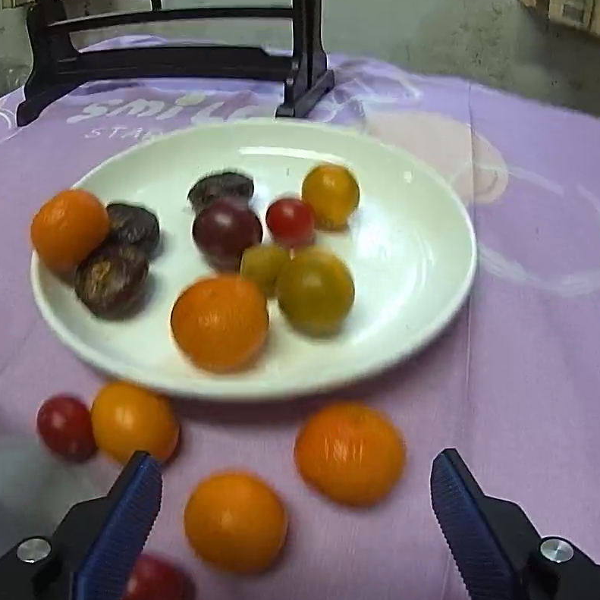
is the mandarin at (350, 453) thinner than 2.9 centimetres across
no
camera to the mandarin at (350, 453) distance pls
In centimetres, please. No need to be exact. Write numbers in words.
sixteen centimetres
Please report the distance between the lens and the orange fruit at (235, 520). In centimetres, please. No need to be exact. Write numbers in words.
fifteen centimetres
I'm trying to tell which is farther from the camera, the white oval plate at (416, 175) or the orange tomato at (134, 420).
the white oval plate
Taking depth into account, what's the distance between the mandarin at (350, 453) and the orange fruit at (235, 520), in centimetres? No need to be exact. Write numbers in words.
five centimetres
